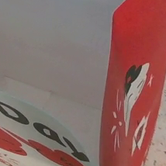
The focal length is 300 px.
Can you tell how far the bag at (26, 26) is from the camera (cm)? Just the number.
26.5
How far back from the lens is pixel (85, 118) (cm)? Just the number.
33.2
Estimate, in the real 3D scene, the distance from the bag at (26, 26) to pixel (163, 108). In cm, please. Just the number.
20.1
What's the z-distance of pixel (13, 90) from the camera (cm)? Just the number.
35.1
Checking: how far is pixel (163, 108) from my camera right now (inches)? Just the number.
14.7
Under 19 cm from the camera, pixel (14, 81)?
no
